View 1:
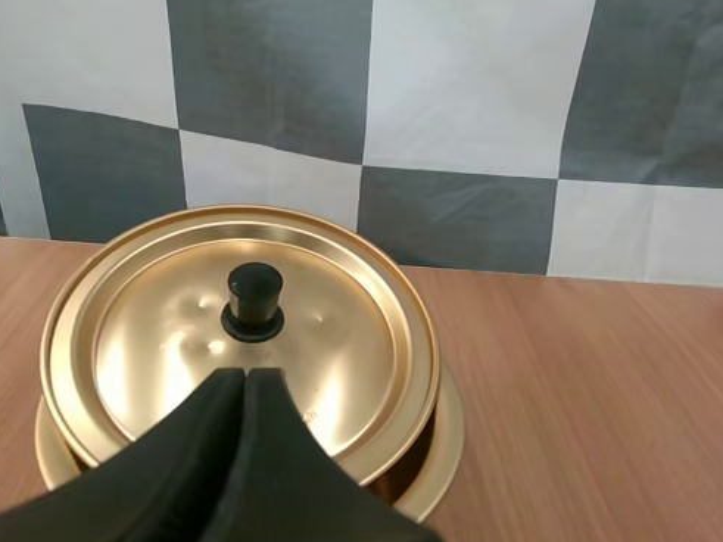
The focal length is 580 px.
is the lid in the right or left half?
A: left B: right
A
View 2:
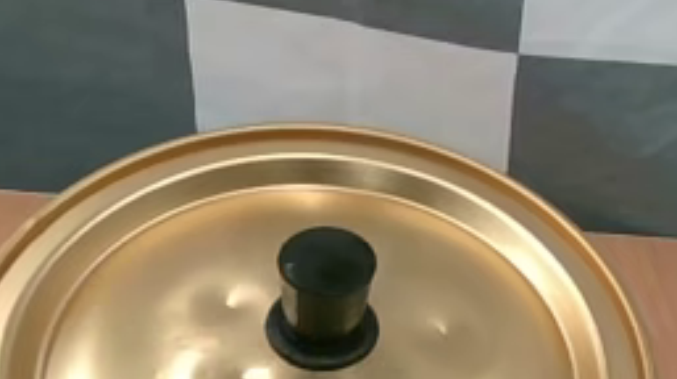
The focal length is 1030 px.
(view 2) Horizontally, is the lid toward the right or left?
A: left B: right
A
